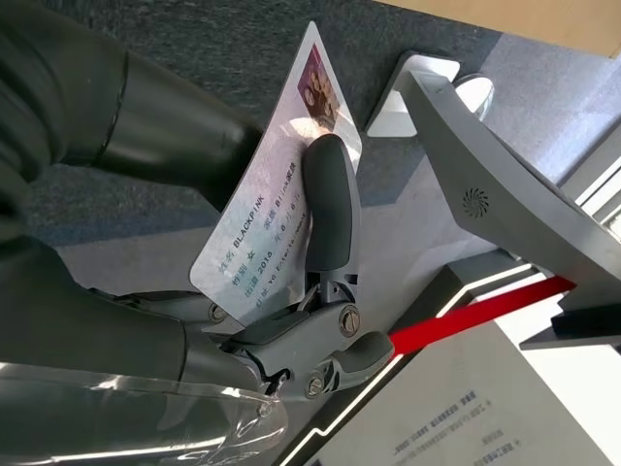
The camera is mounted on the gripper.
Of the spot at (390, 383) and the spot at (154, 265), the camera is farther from the spot at (390, 383).
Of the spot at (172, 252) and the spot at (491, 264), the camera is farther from the spot at (491, 264).
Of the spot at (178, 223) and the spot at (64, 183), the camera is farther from the spot at (178, 223).
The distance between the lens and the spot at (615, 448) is 2.48 metres.
